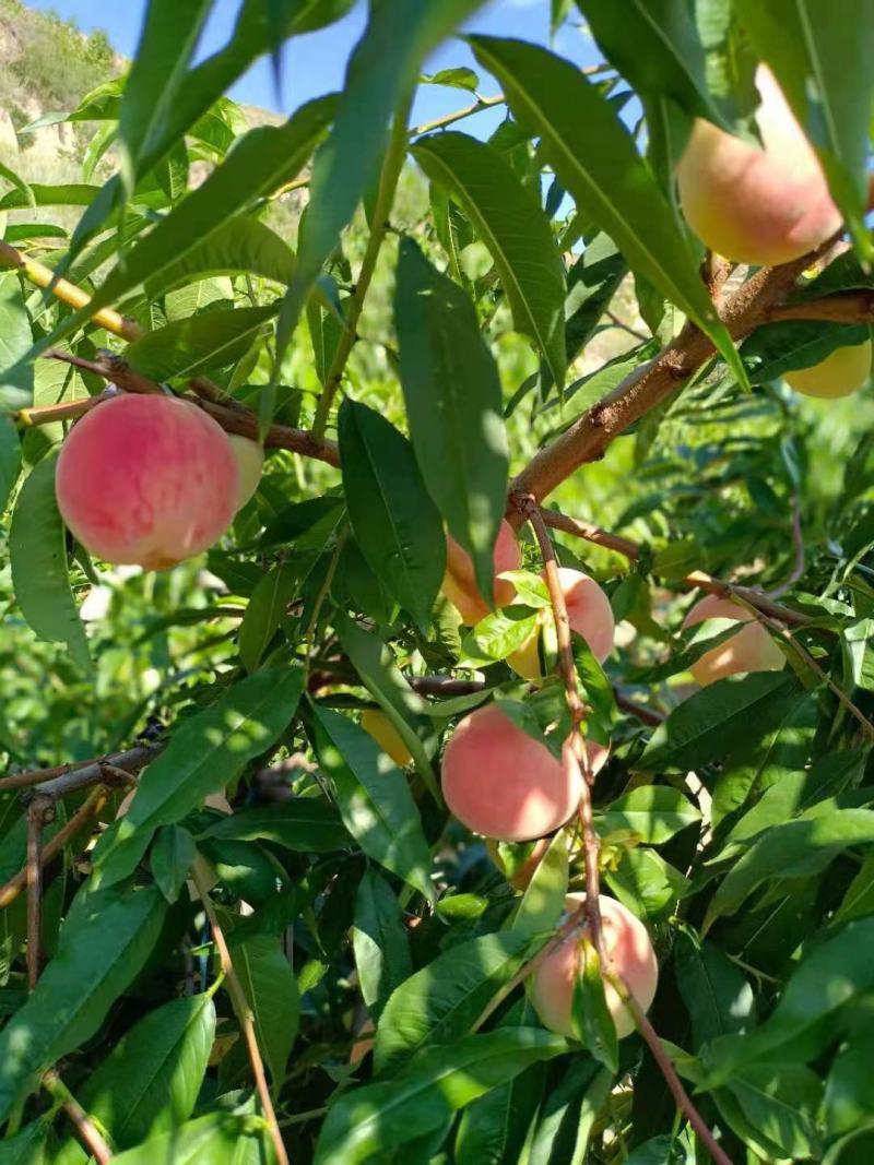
Q: Work out how far the brown branch near (653, 382) is from the camera's viewpoint. Answer in inches.
A: approx. 27.6 inches
Q: Can you tell how far the thin twig near (366, 263) is from the camera (inches)?
A: approx. 25.3 inches
Q: Depth of the point at (299, 577) minus depth of the point at (855, 45) (inches)?
A: approx. 12.2 inches
Q: Find the distance between the point at (32, 584) and the camera. Answer in inches.
A: approx. 28.0 inches
Q: For this image, determine the depth of the narrow lanceolate leaf near (451, 406). Answer in inches.
A: approx. 24.2 inches
Q: Based on this photo, what's the distance between the narrow lanceolate leaf near (451, 406) and the brown branch near (653, 382) (inches)?
A: approx. 4.7 inches
Q: Distance from camera to the point at (237, 834): does it exceed 21 inches? Write 1 for yes and 0 for no.
A: 1
